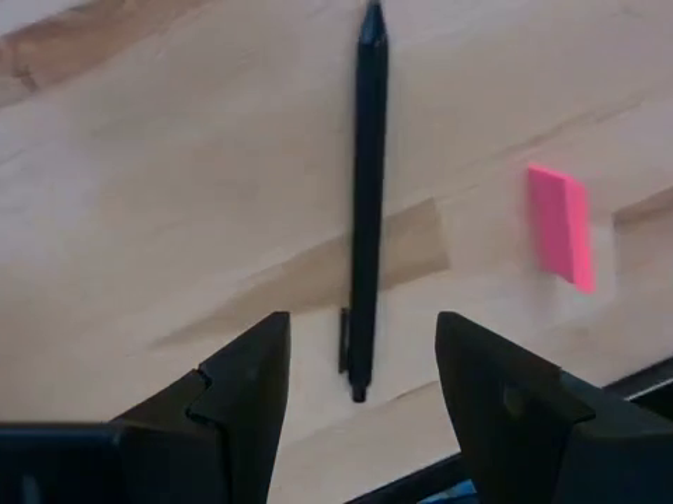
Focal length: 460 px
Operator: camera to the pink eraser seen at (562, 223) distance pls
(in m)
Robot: 0.167 meters
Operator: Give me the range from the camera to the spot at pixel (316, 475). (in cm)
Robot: 21.4 centimeters
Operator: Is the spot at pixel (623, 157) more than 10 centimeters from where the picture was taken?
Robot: yes
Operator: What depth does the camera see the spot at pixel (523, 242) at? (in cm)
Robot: 18.6 centimeters
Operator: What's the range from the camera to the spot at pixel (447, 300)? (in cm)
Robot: 18.9 centimeters
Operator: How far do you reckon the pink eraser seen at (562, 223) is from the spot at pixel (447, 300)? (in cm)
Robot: 5.3 centimeters
